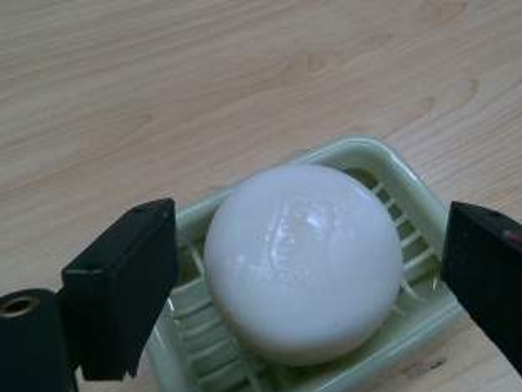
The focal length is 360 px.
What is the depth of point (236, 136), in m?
0.199
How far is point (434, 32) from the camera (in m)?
0.242
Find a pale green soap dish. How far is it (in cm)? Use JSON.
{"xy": [206, 367], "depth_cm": 12.9}
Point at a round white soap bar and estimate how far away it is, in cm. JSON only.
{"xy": [301, 262], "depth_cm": 11.1}
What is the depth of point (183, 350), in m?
0.124
